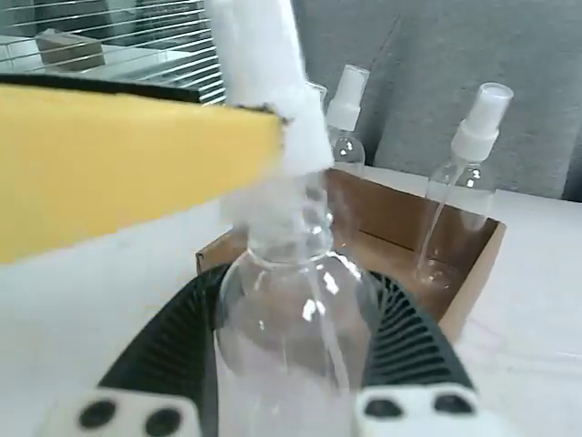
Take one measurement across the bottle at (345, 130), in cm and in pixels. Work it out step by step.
Real span ≈ 8.7 cm
Endpoints: (344, 170), (349, 65)
Apparent span = √((349 − 344)² + (170 − 65)²) = 105 px
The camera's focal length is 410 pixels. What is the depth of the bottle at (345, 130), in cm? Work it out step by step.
Depth = focal length × real span ÷ apparent span = 410 × 8.7 ÷ 105 = 34.0 cm
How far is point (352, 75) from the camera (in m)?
0.295
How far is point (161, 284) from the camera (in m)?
0.351
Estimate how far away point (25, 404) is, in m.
0.243
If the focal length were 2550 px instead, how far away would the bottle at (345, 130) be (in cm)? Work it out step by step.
Depth = focal length × real span ÷ apparent span = 2550 × 8.7 ÷ 105 = 211.3 cm
